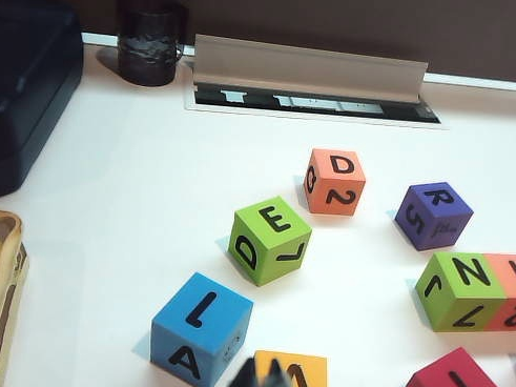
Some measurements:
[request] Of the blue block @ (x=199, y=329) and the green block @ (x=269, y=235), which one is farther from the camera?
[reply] The more distant is the green block.
